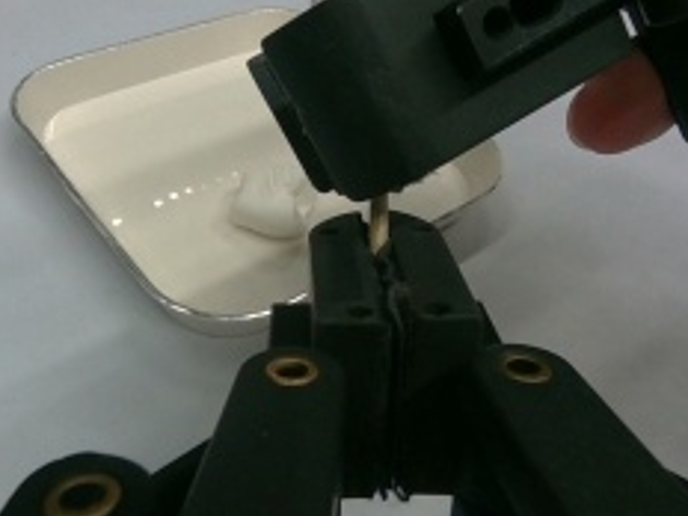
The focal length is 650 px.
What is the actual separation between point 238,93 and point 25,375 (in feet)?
0.515

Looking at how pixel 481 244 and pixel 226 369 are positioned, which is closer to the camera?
pixel 226 369

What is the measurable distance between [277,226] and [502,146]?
0.403 feet

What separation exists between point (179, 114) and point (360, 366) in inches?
8.53

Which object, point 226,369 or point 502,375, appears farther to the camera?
point 226,369

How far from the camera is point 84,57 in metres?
0.258

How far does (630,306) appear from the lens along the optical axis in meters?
0.238

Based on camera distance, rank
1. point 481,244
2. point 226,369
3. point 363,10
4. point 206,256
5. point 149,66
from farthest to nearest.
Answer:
point 149,66
point 481,244
point 206,256
point 226,369
point 363,10

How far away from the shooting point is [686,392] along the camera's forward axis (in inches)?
8.47

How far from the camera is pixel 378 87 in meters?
0.076

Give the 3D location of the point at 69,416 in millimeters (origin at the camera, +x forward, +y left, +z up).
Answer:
(175, 76, -44)

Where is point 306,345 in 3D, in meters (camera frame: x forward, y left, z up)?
(0.089, 0.005, -0.012)

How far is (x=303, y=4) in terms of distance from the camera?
35.3 centimetres

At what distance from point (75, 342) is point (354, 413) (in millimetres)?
139

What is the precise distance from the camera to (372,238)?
0.329 feet

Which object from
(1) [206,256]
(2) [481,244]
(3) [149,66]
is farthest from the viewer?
(3) [149,66]

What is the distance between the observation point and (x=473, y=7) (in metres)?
0.064

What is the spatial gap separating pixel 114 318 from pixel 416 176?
147mm

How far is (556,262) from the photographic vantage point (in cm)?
24.7

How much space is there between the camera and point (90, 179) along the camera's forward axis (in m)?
0.235

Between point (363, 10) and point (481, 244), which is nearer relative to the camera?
point (363, 10)

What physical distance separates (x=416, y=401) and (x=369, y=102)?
3.7 cm

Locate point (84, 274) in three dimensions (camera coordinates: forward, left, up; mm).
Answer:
(208, 86, -5)
